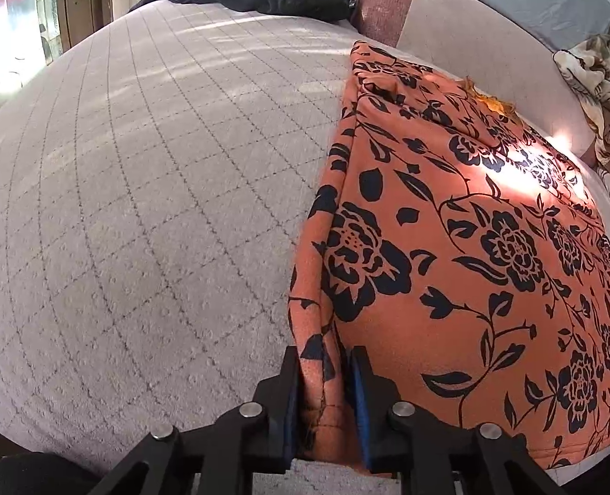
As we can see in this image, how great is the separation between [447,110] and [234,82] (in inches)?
8.87

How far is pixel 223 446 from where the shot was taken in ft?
0.199

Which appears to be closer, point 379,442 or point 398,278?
point 379,442

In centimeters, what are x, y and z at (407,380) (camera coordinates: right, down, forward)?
(5.2, 6.7, 13.0)

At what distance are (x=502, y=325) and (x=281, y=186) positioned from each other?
169mm

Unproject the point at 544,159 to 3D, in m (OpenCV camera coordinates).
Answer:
(0.361, -0.149, 0.321)

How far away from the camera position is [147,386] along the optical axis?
10.1 cm

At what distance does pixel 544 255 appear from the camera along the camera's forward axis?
0.656 ft

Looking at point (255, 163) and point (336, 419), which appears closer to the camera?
point (336, 419)

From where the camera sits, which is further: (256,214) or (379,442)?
(256,214)

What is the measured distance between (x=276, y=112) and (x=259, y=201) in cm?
9.4

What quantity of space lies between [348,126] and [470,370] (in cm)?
20.1

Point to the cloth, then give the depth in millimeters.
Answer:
(465, 258), 177 millimeters

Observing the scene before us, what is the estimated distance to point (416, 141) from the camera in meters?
0.234

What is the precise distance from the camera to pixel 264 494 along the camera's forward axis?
9.2 centimetres

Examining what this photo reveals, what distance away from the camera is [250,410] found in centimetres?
7.5

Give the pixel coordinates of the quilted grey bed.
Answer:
(135, 192)

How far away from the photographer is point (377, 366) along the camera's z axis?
13.3 cm

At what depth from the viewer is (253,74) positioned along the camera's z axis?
0.237 metres
